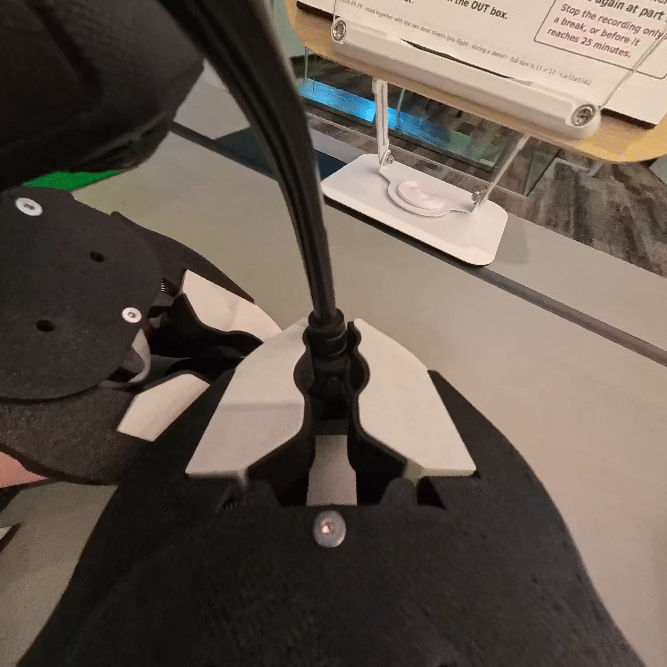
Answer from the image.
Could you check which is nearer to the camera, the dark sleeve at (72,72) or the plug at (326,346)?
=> The dark sleeve
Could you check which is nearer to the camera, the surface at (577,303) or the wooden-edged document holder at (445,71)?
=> The wooden-edged document holder at (445,71)
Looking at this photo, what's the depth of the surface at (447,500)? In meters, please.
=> 0.058m
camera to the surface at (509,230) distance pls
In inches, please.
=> 14.4in
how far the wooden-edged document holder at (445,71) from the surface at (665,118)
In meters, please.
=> 0.146m
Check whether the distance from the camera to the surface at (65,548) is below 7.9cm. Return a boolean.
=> False
